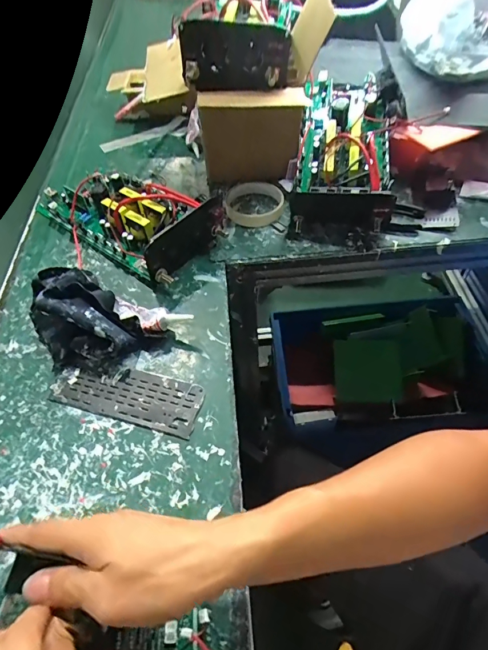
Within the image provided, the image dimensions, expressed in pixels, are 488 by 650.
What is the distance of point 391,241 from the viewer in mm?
519

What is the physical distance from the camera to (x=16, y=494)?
34.5 centimetres

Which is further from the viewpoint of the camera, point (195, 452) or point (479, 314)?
point (479, 314)

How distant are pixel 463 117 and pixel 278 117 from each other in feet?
0.967

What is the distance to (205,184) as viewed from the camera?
627 mm

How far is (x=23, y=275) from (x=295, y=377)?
0.721 metres

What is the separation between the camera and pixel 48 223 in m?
0.562

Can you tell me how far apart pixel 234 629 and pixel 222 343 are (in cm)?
25.4

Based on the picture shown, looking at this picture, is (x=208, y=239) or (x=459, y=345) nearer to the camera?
(x=208, y=239)

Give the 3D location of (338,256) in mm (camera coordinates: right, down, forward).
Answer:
(126, -91, 514)

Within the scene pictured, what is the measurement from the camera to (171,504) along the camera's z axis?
338 mm

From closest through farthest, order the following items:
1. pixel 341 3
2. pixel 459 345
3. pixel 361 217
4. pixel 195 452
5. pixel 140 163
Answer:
pixel 195 452 < pixel 361 217 < pixel 140 163 < pixel 341 3 < pixel 459 345

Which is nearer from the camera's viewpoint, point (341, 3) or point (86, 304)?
point (86, 304)

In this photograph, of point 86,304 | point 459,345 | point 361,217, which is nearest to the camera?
point 86,304

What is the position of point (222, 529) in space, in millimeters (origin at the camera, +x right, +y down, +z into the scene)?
(-14, 128, 242)

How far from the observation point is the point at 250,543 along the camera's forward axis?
0.233m

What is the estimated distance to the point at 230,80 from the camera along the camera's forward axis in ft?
1.625

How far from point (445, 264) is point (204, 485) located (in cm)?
45.0

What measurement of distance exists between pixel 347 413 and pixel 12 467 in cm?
80.0

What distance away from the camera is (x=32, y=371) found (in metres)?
0.419

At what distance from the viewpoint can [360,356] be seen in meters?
1.015

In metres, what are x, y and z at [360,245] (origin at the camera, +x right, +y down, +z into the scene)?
(0.156, -0.106, 0.516)

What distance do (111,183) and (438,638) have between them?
2.290 feet
